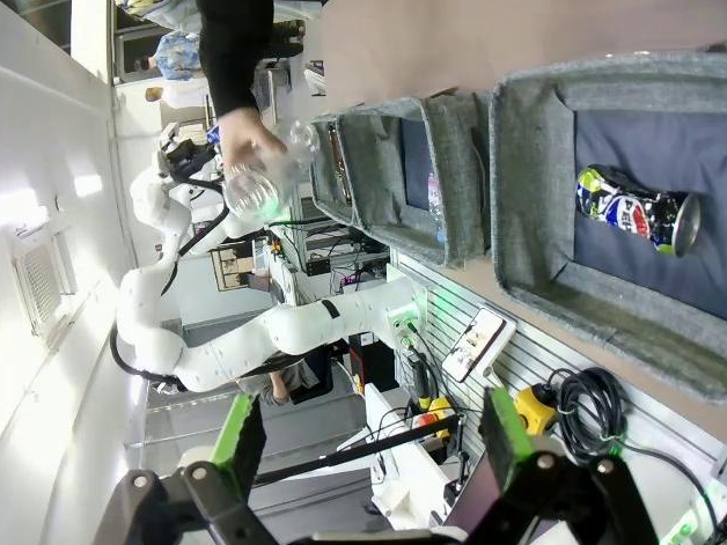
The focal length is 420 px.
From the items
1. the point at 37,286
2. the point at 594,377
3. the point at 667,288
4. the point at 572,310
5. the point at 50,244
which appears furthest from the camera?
the point at 50,244

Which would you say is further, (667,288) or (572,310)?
(572,310)

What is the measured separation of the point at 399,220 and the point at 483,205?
0.27 m

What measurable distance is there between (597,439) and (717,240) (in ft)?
1.36

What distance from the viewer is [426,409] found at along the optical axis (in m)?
1.10

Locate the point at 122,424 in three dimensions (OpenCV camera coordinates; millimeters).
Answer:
(-2398, 1491, 3448)

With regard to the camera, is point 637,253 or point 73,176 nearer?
point 637,253

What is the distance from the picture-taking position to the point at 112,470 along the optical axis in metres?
2.89

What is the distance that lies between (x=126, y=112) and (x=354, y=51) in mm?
5233

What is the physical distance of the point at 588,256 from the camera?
386 mm

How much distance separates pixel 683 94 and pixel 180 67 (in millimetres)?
4233

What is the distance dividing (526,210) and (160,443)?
13.600 feet

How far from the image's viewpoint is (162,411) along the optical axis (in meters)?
3.92

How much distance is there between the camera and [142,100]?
4655mm

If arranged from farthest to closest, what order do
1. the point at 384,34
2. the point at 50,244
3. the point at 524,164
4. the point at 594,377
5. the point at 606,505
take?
the point at 50,244
the point at 384,34
the point at 594,377
the point at 524,164
the point at 606,505

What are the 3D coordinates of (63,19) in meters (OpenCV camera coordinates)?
(-3.524, -3.008, 3.272)

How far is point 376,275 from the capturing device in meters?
2.71

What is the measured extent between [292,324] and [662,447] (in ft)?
2.64

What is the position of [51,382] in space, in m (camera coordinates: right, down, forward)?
(-2.227, 0.770, 2.297)

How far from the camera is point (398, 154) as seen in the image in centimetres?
71.4

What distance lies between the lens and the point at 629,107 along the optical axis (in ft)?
0.97

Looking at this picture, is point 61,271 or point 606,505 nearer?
point 606,505

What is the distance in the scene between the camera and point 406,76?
2.165ft
